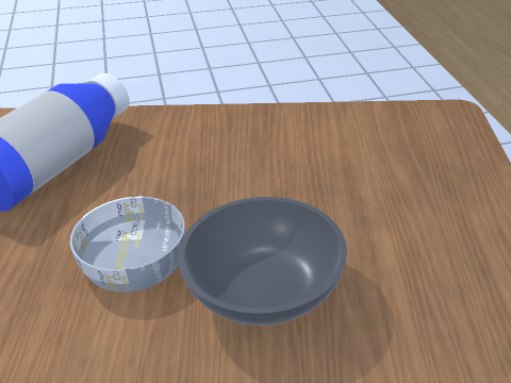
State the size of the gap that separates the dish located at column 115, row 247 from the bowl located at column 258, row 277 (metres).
Approximately 0.007 m.
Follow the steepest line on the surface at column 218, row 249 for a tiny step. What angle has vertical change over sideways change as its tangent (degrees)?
Approximately 49°.
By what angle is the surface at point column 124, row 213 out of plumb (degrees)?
Approximately 10°.
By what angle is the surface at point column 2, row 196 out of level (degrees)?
Approximately 90°.
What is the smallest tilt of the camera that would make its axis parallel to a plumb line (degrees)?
Approximately 52°.
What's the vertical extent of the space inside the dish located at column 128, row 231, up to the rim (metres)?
Approximately 0.015 m.
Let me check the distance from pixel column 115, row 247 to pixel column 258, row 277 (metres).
Approximately 0.083 m.
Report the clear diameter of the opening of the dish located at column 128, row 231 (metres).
Approximately 0.057 m.
